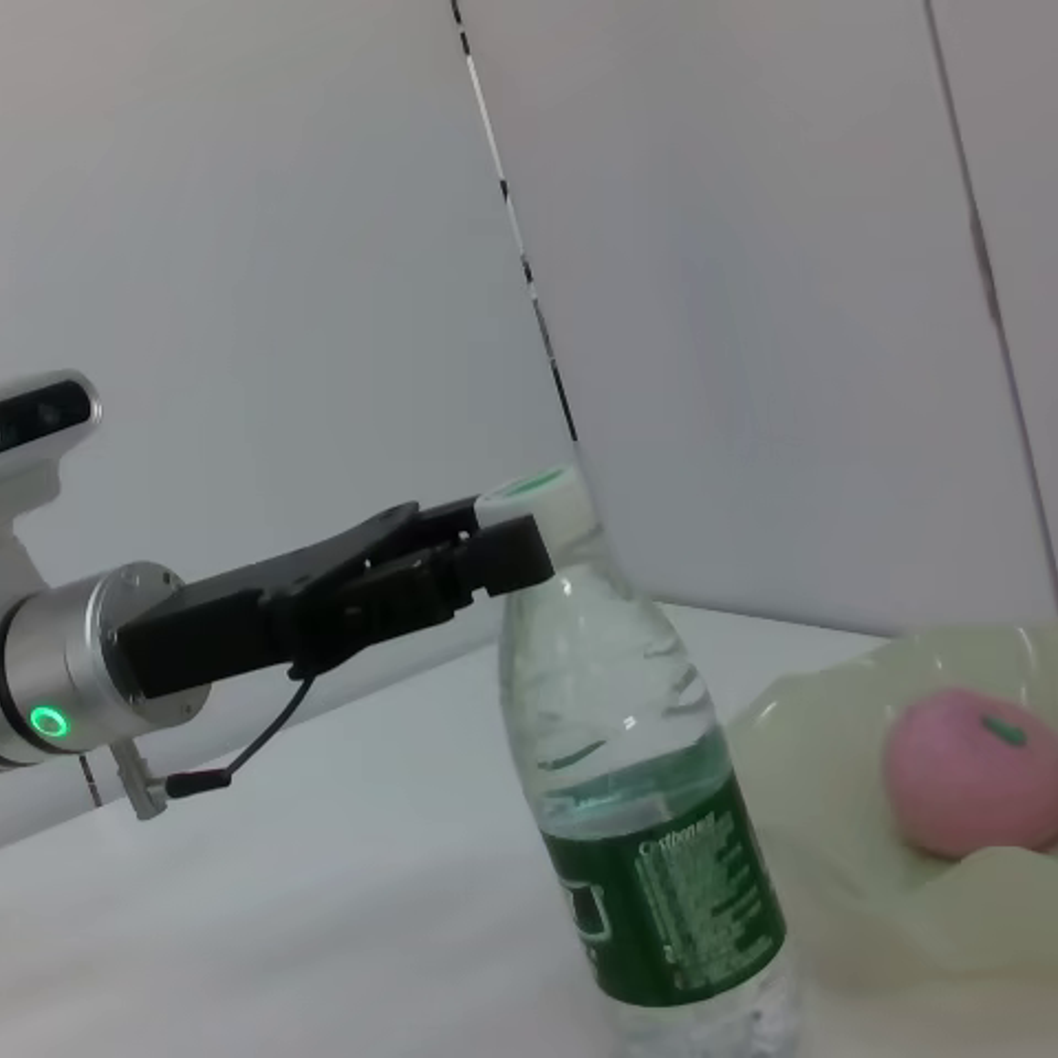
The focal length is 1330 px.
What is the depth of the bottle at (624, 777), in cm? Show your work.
Real span ~ 5.9 cm
Opposite edges: (532, 809), (726, 744)
Apparent span = sqrt((726 - 532)**2 + (809 - 744)**2) = 205 px
Depth = focal length * real span / apparent span = 1330 * 5.9 / 205 = 38.3 cm
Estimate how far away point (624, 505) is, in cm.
95.9
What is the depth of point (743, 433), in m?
0.799
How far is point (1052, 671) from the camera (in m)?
0.522
